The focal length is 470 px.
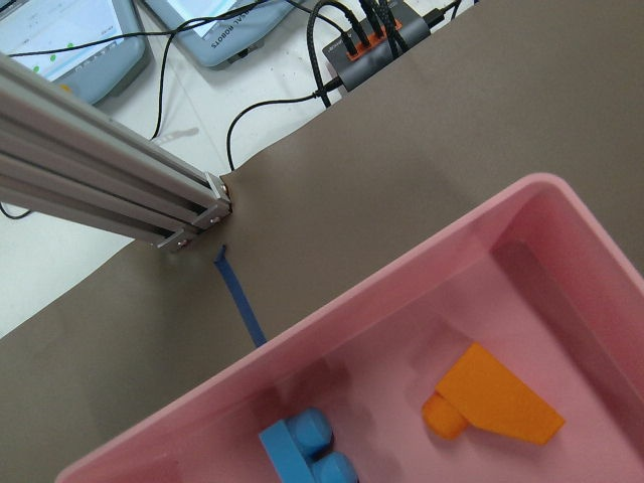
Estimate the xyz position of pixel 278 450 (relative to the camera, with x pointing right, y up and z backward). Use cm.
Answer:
(-2.9, -13.5, -29.9)

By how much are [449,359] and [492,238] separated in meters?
0.09

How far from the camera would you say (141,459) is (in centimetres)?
32.6

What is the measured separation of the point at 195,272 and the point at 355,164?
0.16 metres

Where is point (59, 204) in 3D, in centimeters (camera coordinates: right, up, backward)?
(-15.4, 2.1, -27.1)

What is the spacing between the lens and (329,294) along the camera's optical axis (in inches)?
13.62

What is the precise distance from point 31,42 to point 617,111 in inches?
26.19

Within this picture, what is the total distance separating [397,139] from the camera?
0.35 metres

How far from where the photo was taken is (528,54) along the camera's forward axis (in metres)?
0.34

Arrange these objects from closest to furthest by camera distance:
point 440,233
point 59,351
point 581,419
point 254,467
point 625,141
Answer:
point 440,233, point 581,419, point 625,141, point 254,467, point 59,351

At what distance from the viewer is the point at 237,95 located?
52.9 centimetres

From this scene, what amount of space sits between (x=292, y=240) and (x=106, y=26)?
0.41 metres

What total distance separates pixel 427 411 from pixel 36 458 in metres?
0.34

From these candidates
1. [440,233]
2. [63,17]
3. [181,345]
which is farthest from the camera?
[63,17]

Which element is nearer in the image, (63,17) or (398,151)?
(398,151)

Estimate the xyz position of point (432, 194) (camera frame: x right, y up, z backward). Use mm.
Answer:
(79, 33, -337)

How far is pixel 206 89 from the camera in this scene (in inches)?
21.42

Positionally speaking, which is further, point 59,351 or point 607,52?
point 59,351

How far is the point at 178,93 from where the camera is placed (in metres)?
0.56

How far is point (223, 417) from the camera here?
35.1cm

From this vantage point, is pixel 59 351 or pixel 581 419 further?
pixel 59 351

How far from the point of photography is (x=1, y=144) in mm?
215

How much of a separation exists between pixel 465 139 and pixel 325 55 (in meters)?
0.21
